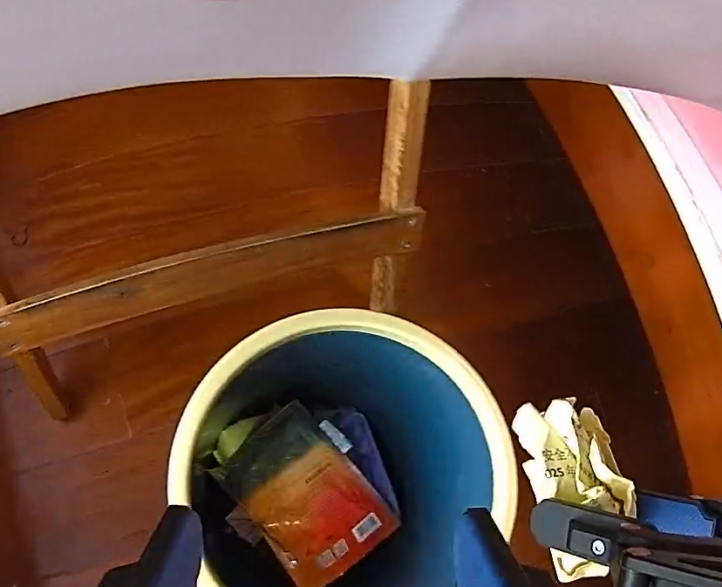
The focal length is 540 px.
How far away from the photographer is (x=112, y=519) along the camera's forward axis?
1.565 ft

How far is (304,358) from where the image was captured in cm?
41.7

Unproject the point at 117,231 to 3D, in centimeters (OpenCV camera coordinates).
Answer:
(-28.7, -8.2, 59.1)

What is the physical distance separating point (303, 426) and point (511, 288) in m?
0.365

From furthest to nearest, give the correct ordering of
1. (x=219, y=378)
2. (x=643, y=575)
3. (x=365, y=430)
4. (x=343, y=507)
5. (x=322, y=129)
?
(x=322, y=129) > (x=365, y=430) > (x=343, y=507) > (x=219, y=378) > (x=643, y=575)

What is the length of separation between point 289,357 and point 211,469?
137 millimetres

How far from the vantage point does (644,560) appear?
4.32 inches

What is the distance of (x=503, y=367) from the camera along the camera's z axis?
2.136 ft

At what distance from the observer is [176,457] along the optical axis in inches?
11.53

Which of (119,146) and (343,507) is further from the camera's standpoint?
(119,146)

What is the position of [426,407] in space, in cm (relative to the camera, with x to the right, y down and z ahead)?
(5.4, 9.1, 42.4)

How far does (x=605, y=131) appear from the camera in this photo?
1.764ft

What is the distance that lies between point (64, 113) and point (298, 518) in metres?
0.605

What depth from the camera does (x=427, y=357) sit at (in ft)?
1.225

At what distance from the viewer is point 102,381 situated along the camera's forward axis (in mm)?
528

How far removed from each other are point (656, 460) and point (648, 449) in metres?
0.023

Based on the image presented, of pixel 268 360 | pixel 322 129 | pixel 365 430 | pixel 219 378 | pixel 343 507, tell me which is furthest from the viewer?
pixel 322 129

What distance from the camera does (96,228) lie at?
58.5 cm

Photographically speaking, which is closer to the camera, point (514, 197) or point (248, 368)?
point (248, 368)

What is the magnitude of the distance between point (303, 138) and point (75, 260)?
1.094 ft

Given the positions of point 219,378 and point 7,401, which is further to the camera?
point 7,401

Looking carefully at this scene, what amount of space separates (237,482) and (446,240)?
16.31 inches

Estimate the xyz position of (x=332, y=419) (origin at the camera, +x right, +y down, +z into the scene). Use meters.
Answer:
(-0.027, 0.122, 0.512)
